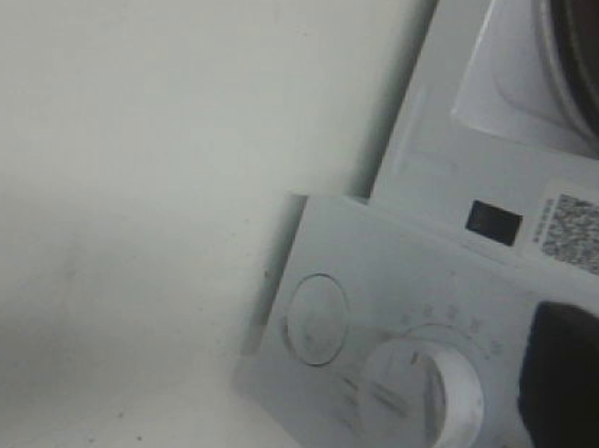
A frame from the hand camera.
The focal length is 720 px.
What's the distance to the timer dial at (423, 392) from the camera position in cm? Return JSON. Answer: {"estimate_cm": 23.0}
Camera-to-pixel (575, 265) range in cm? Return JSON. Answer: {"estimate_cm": 21.7}
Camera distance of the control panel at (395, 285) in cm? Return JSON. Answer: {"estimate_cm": 26.7}
